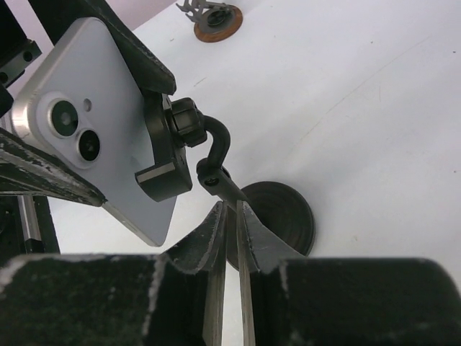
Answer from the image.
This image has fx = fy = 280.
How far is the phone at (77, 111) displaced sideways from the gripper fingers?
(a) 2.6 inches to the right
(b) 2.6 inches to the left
b

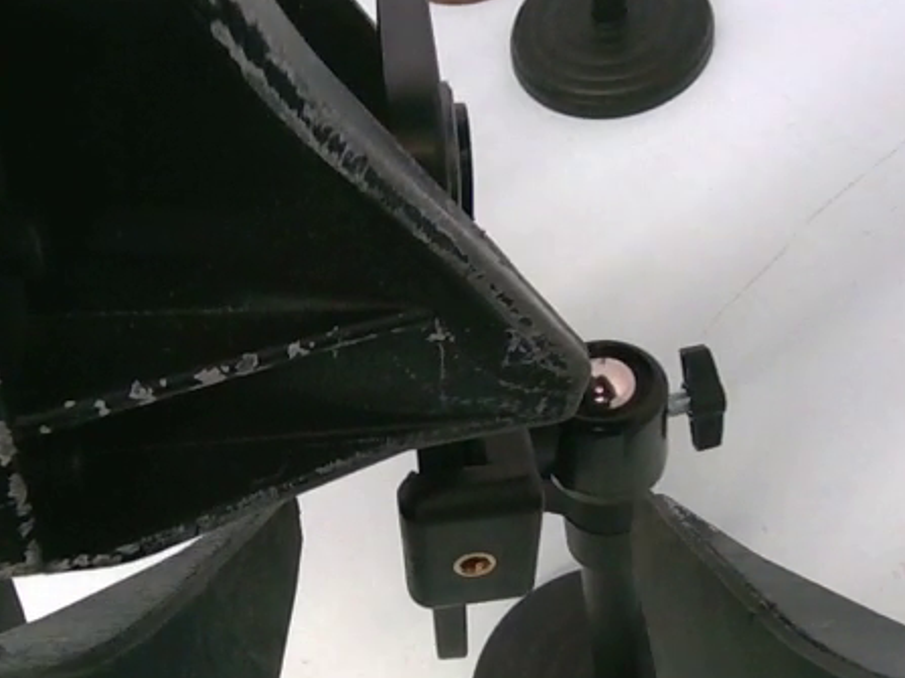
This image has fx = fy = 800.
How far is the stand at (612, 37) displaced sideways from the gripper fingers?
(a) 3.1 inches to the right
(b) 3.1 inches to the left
a

